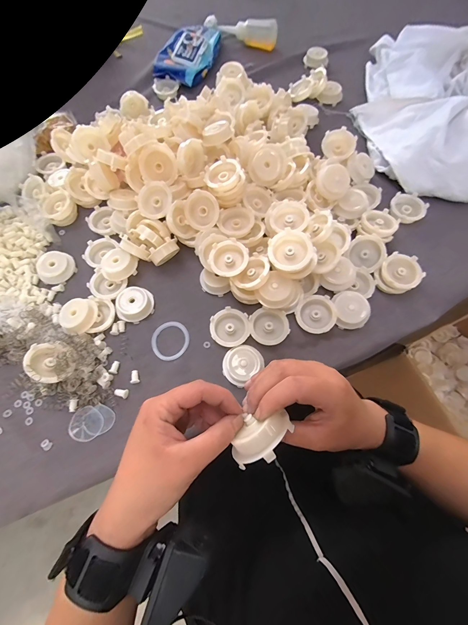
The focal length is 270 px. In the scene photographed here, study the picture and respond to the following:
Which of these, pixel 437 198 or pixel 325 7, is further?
pixel 325 7

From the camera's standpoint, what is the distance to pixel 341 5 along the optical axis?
734 millimetres

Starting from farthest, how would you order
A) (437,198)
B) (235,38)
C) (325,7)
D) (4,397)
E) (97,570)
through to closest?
(325,7) → (235,38) → (437,198) → (4,397) → (97,570)

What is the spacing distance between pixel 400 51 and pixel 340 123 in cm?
18.2

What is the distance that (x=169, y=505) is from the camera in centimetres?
17.5

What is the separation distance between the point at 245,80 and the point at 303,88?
12.6 centimetres

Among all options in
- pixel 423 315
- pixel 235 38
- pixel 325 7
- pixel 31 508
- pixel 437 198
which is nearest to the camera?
pixel 31 508

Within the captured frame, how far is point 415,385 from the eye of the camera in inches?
25.36

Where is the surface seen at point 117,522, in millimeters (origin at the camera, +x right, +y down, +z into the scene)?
(-74, 134, 172)

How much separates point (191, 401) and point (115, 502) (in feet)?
0.258

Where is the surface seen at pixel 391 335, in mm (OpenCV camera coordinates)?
(219, 31, 375)

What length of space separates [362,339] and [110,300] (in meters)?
0.361

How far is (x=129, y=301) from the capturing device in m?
0.386

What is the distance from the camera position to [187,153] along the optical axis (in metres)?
0.404

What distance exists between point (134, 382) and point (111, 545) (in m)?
0.201

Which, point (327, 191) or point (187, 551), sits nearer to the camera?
point (187, 551)

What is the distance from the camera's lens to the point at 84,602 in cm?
16.3

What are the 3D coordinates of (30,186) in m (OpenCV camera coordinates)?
(-0.351, -0.218, 0.465)

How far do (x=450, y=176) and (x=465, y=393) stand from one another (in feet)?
2.694

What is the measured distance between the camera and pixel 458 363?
99.2 centimetres

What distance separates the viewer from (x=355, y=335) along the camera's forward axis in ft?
1.232

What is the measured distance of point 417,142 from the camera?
443 mm
